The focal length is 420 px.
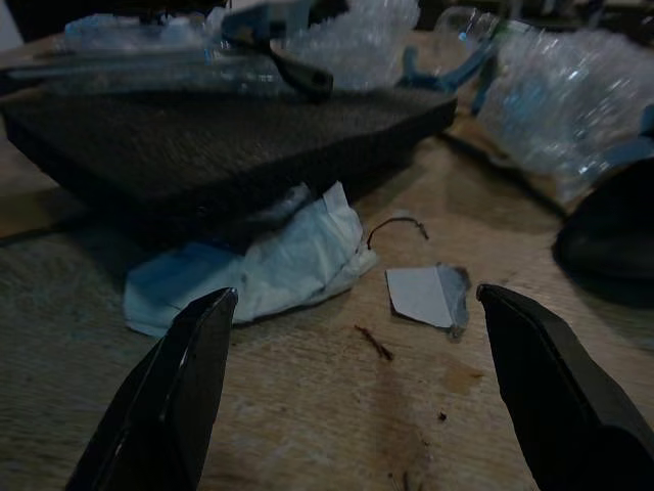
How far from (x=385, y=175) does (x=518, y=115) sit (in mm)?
84

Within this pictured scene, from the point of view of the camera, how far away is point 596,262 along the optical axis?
18.5cm

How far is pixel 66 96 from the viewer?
0.207 meters

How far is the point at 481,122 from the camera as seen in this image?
266mm

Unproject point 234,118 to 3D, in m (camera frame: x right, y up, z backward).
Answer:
(-0.045, 0.058, -0.197)

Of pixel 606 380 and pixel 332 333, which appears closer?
pixel 606 380

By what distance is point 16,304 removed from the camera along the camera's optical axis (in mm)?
166

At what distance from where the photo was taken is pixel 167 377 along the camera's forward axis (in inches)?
2.78

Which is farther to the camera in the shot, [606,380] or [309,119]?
[309,119]

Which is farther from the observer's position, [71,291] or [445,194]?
[445,194]

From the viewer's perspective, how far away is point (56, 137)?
16.3 centimetres

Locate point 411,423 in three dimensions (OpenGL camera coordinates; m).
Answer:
(0.025, -0.056, -0.128)

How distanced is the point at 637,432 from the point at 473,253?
0.457ft

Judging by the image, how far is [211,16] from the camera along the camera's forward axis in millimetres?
249

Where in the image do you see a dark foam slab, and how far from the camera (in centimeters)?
[203,132], 17.7 centimeters

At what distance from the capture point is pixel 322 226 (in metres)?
0.166

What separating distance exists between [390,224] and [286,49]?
11.7 cm

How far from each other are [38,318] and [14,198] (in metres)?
0.103
